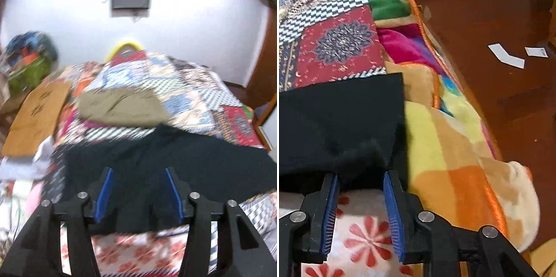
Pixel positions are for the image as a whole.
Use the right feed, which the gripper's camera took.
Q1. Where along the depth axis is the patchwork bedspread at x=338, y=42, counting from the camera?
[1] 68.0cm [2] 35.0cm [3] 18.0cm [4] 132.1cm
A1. [2] 35.0cm

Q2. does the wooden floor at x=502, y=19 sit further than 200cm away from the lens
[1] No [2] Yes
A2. [1] No

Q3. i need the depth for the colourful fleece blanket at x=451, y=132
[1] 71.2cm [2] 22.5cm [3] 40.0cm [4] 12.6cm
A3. [2] 22.5cm

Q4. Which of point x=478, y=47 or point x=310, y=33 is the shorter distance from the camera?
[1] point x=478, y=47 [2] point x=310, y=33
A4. [2] point x=310, y=33

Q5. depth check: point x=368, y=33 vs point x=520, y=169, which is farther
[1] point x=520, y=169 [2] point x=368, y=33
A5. [2] point x=368, y=33

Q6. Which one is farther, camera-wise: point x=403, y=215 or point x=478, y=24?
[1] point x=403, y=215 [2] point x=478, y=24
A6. [2] point x=478, y=24

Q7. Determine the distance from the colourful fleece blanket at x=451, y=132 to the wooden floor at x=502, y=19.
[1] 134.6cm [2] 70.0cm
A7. [1] 134.6cm

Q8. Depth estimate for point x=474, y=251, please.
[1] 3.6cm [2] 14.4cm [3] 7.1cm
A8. [3] 7.1cm

